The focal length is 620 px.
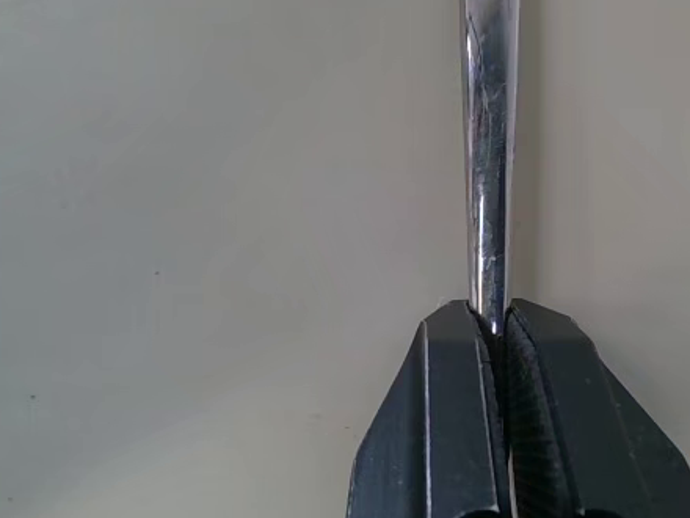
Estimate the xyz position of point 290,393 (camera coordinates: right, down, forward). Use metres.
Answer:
(-0.009, 0.023, 0.104)

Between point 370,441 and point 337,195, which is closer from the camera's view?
point 370,441

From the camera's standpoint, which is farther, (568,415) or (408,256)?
(408,256)

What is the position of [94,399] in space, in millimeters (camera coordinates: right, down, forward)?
(-43, 24, 110)

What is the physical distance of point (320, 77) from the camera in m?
0.110

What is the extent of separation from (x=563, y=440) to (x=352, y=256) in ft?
0.169

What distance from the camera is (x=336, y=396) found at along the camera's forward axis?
102 millimetres

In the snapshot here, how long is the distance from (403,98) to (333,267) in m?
0.031

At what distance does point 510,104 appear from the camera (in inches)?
3.81

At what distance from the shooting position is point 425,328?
0.265ft

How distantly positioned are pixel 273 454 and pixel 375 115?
6.0cm

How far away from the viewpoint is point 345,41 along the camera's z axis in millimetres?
110

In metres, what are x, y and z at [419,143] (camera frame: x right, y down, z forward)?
(0.013, -0.019, 0.104)

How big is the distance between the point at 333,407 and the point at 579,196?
0.053 meters

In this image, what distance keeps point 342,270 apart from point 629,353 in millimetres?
49

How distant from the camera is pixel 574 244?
0.323 ft

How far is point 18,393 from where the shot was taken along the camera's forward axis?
0.368ft

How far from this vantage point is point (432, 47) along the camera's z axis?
0.347 ft

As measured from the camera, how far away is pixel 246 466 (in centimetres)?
10.3
